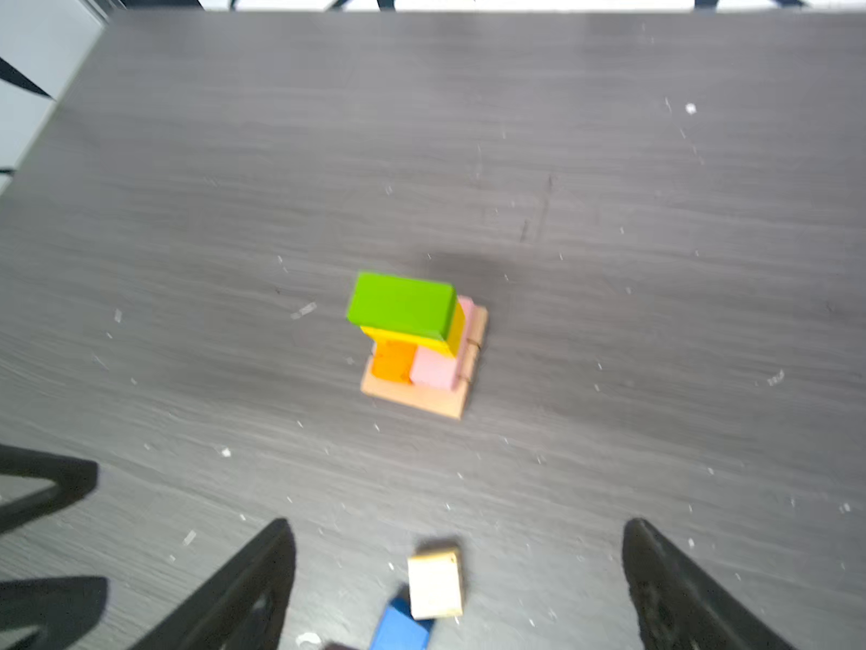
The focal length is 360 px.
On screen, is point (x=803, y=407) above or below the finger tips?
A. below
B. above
B.
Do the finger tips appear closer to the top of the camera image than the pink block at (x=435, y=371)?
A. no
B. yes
A.
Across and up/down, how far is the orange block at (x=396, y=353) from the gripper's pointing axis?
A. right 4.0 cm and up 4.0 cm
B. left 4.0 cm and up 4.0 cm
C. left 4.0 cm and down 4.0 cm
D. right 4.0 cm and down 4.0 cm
C.
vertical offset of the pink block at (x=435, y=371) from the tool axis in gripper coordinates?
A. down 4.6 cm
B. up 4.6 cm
A.
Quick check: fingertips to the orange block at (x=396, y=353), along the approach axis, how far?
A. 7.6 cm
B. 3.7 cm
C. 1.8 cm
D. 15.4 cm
D.
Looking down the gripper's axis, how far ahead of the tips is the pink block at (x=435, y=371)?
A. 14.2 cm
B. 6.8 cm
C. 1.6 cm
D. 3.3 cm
A.
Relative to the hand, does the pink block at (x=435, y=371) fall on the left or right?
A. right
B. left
B.
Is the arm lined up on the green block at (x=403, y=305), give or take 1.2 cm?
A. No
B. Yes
A.
